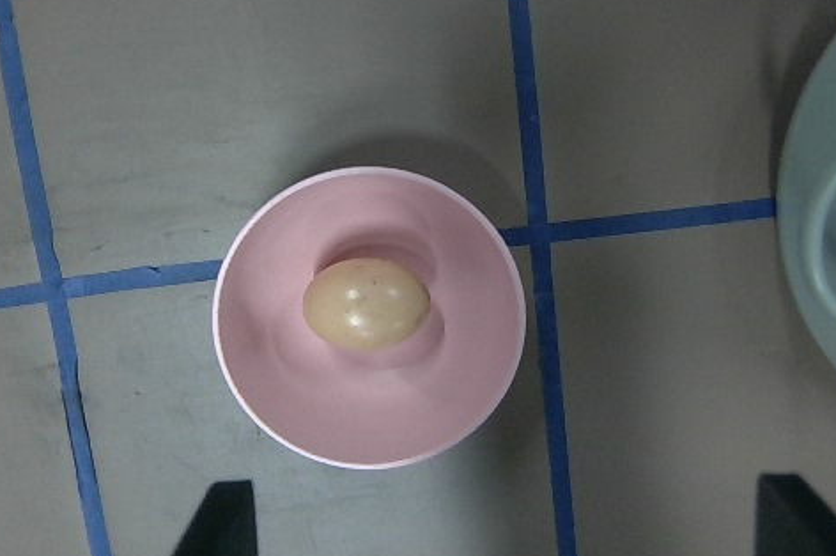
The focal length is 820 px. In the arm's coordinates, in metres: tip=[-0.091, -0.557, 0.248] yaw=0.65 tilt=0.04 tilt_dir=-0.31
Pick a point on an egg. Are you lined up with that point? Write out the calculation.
Egg: at (369, 307)
Going straight down, the gripper lands at: (450, 258)
Gap right in the image: about -0.036 m
Gap up in the image: about -0.015 m
Image right, in the arm's axes = (cos(yaw), sin(yaw)) = (cos(0.65), sin(0.65)) = (0.796, 0.605)
Image up, in the arm's axes = (-sin(yaw), cos(yaw)) = (-0.605, 0.796)
Move = gap right * image right + gap up * image up = -0.036 * (0.796, 0.605) + (-0.015) * (-0.605, 0.796) = (-0.020, -0.034) m
Goal = tip + move = (-0.091, -0.557) + (-0.020, -0.034) = (-0.111, -0.591) m
Distance to move = sqrt((-0.020)^2 + (-0.034)^2) = 0.039 m
Lined up (within 0.02 m)? 0.039 >= 0.02, so no
